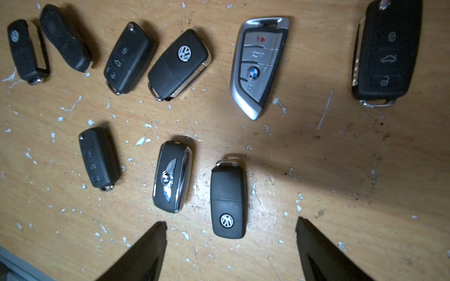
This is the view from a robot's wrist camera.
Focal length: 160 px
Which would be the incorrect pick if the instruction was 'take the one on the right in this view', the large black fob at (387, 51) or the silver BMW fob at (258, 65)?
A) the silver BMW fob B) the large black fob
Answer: A
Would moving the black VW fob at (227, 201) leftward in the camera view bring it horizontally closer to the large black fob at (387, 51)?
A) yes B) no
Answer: B
